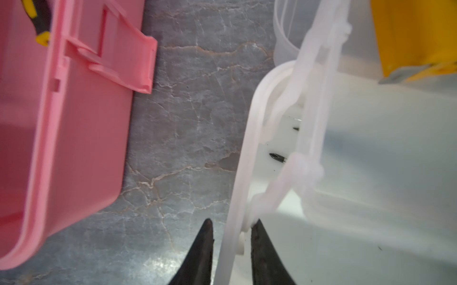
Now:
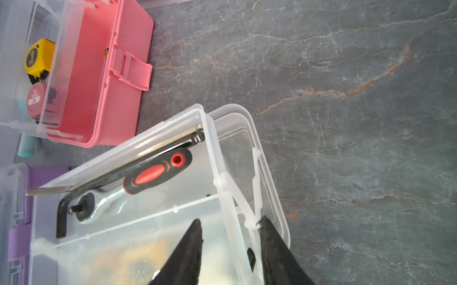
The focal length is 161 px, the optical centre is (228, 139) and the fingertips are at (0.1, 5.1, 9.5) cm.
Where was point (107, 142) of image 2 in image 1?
[66, 223]
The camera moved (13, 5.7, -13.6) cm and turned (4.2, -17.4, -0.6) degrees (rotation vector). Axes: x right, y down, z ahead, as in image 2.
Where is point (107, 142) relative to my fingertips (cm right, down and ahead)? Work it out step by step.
Match in image 1: (66, 223)
Lens distortion: small
Corrected for the turn = (66, 223) rotated by (-4.2, 17.4, 0.6) degrees = (139, 218)
Shift in y = 218 - 142 = 76 px
Pixels from centre = 218 - 139 = 79 px
Depth = (focal length * move down - pixels from centre * move ahead) / shift = (161 * 5.7 - 79 * (-13.6)) / 76 = (917.7 - (-1074.4)) / 76 = 1992.1 / 76 = 26.2 cm
Right of the camera: about -19.9 cm
Down from the camera: about 0.5 cm
From the fingertips = (right, down, depth) - fingertips = (-19.9, 0.5, 26.2) - (0.1, 5.1, 9.5) = (-20.0, -4.6, 16.7) cm
Is that point where the fingertips would close? no
